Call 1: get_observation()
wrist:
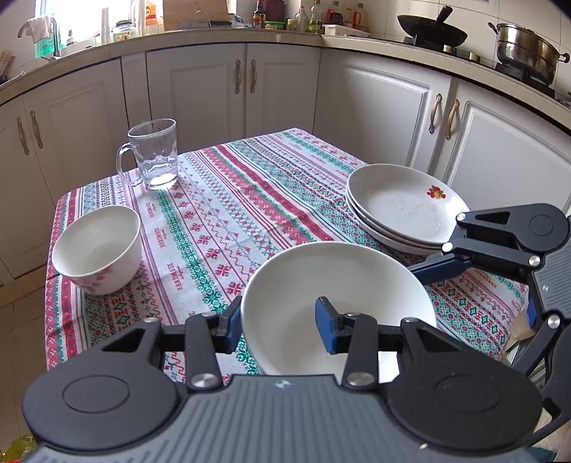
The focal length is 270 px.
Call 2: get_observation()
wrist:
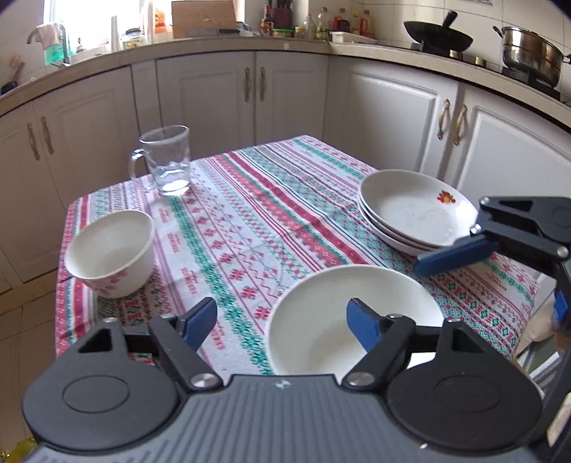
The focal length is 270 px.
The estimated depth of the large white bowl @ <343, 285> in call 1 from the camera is 18 cm.
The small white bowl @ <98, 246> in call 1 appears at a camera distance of 26 cm.
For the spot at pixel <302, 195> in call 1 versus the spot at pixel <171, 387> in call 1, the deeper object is the spot at pixel <302, 195> in call 1.
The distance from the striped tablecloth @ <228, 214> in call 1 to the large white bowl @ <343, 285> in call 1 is 21 cm.
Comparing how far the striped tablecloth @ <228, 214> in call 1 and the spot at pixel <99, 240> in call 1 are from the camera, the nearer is the spot at pixel <99, 240> in call 1.
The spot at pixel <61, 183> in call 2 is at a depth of 69 cm.
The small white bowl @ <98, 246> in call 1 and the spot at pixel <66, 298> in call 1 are 7 cm apart.
